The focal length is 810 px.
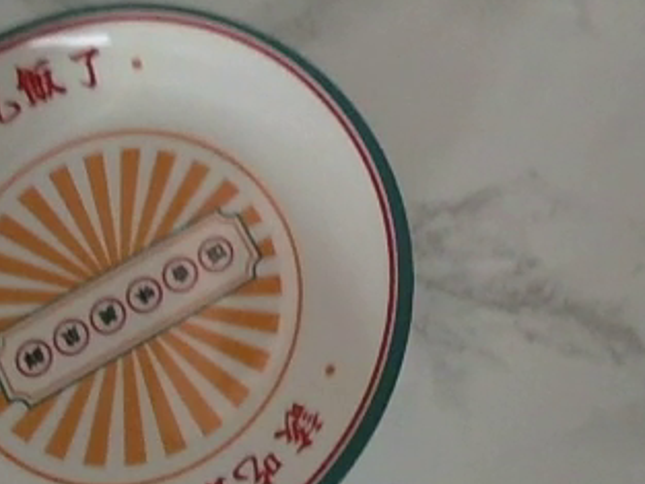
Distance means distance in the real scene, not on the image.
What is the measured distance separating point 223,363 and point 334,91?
0.102 meters

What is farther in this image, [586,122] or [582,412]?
[586,122]

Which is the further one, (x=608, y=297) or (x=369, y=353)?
(x=608, y=297)

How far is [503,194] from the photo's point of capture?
301 millimetres

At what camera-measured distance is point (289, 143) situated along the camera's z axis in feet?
0.983

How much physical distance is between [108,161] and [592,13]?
0.652 ft

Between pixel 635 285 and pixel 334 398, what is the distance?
0.119 m

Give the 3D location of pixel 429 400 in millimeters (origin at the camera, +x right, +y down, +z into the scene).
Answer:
(38, 56, 288)

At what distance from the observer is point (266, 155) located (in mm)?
305

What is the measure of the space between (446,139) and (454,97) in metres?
0.018

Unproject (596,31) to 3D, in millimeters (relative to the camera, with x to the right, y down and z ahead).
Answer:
(111, -85, 313)

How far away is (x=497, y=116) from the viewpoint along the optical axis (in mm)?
308

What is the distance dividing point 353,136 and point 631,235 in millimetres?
111

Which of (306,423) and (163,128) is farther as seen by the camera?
(163,128)

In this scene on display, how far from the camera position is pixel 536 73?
0.311m

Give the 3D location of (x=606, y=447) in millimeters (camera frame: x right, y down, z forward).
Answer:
(99, 72, 280)

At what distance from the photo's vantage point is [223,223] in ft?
0.966

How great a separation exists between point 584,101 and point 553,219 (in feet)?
0.164

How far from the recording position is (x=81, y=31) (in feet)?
0.967

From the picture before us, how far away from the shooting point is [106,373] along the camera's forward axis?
0.285m

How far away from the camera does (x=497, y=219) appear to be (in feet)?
0.983
